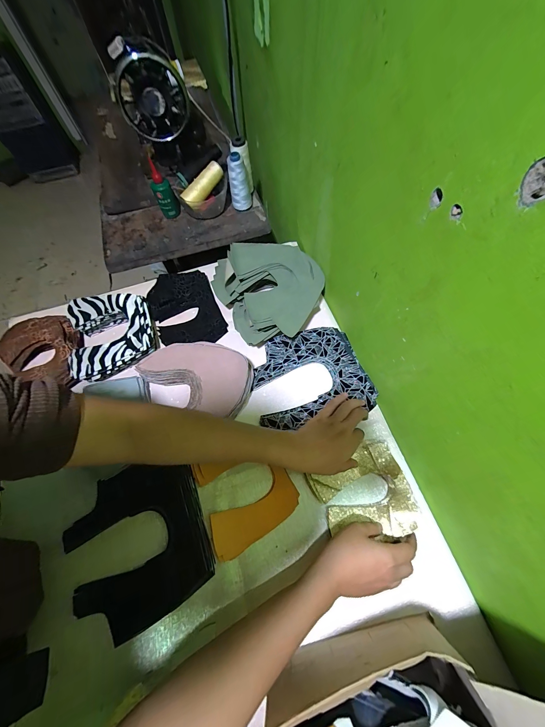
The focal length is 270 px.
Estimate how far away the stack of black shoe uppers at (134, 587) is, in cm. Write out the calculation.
Endpoints: (126, 467), (126, 642)
Physical span ≈ 24.0 cm
Span in the image = 642 − 467 = 175 px
Distance from the camera = focal length × physical span ÷ span in the image = 270 × 24.0 ÷ 175 = 37.0 cm
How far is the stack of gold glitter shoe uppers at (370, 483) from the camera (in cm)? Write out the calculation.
Endpoints: (366, 440), (414, 532)
Physical span ≈ 14.4 cm
Span in the image = √((414 − 366)² + (532 − 440)²) = 104 px
Distance from the camera = focal length × physical span ÷ span in the image = 270 × 14.4 ÷ 104 = 37.4 cm
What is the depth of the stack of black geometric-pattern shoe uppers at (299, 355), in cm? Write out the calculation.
Endpoints: (259, 422), (377, 392)
Physical span ≈ 20.6 cm
Span in the image = √((377 − 259)² + (422 − 392)²) = 122 px
Distance from the camera = focal length × physical span ÷ span in the image = 270 × 20.6 ÷ 122 = 45.6 cm
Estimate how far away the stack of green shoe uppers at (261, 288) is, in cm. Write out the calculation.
Endpoints: (211, 285), (325, 285)
Physical span ≈ 21.3 cm
Span in the image = 325 − 211 = 114 px
Distance from the camera = focal length × physical span ÷ span in the image = 270 × 21.3 ÷ 114 = 50.4 cm
